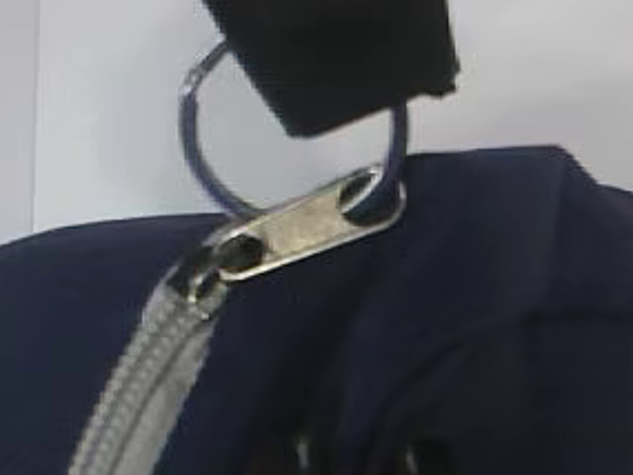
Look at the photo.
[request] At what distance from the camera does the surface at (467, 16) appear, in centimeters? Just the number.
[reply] 39.2
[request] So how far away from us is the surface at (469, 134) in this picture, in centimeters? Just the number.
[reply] 38.1
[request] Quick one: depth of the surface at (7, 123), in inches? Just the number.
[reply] 22.5
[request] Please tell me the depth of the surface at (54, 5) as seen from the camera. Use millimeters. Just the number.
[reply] 601
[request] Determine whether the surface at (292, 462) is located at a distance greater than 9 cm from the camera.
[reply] yes
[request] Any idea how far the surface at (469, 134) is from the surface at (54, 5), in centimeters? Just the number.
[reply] 30.9
